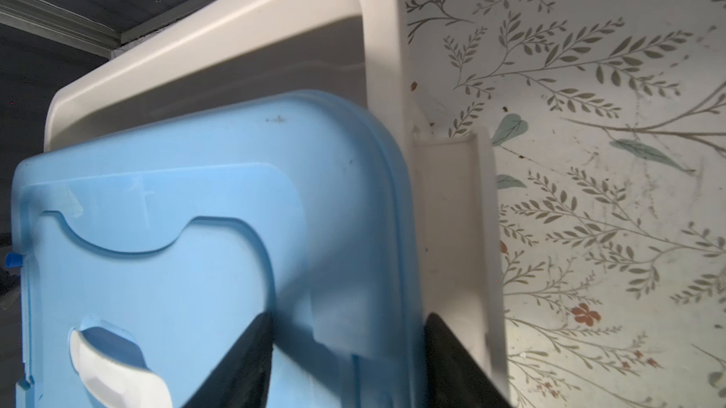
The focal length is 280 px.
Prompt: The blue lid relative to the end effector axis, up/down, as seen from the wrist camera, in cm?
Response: 2.1 cm up

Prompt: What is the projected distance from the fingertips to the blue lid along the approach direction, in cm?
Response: 2.8 cm

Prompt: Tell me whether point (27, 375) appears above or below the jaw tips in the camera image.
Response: below

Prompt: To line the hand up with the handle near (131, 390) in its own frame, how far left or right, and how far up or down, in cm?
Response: 10.2 cm left and 6.1 cm down

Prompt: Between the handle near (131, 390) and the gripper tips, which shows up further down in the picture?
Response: the handle near (131, 390)

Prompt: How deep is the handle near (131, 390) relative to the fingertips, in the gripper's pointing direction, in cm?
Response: 1.4 cm

